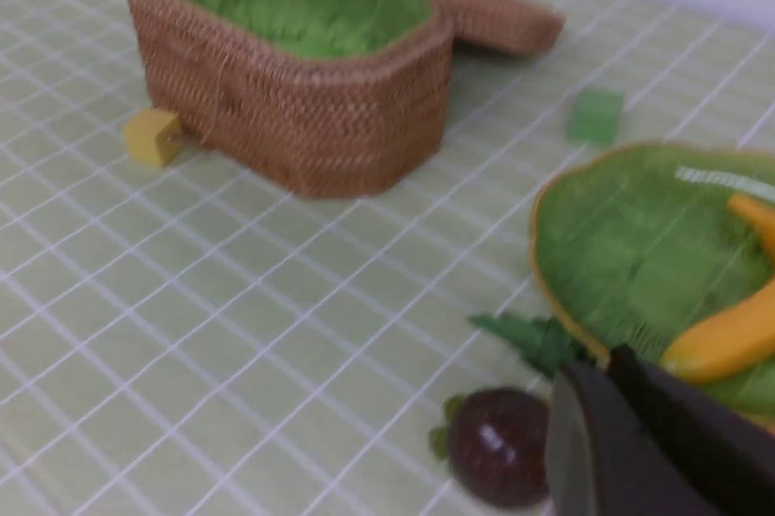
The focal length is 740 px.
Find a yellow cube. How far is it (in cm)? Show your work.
Pixel: (153, 125)
Endpoints: (149, 108), (155, 166)
Span in pixels = sqrt((155 - 149)^2 + (166 - 108)^2) = 58 px
True span ≈ 4.7 cm
Distance from the camera = focal length * true span / span in pixels = 740 * 4.7 / 58 = 60.0 cm
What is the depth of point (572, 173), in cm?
53.2
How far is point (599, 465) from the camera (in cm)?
8.4
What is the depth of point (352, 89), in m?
0.496
